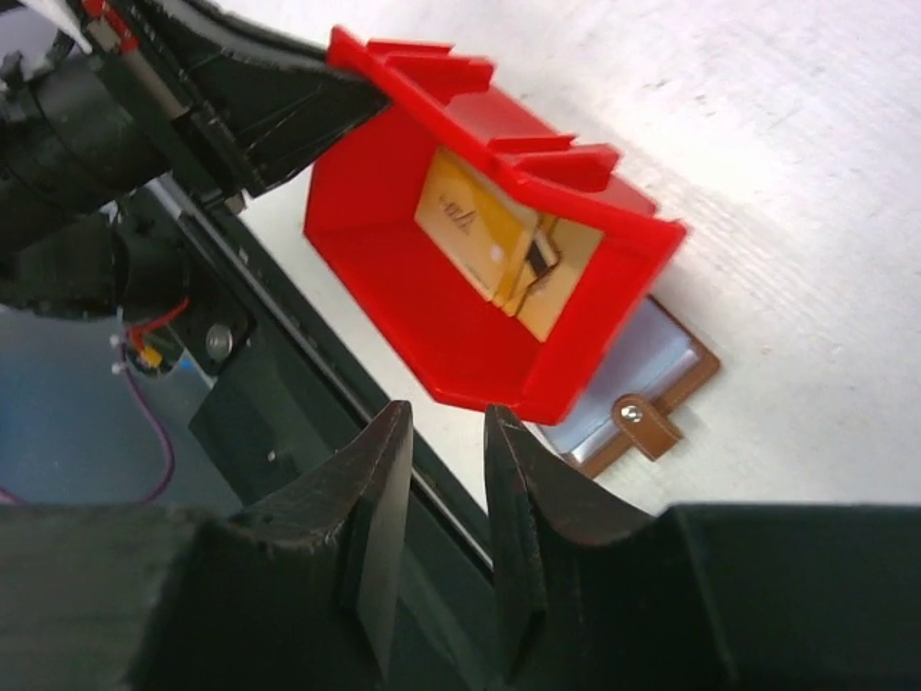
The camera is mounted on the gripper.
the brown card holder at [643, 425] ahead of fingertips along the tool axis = 7.7 cm
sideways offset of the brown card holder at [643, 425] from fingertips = 10.1 cm to the right
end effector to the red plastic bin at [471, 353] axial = 9.8 cm
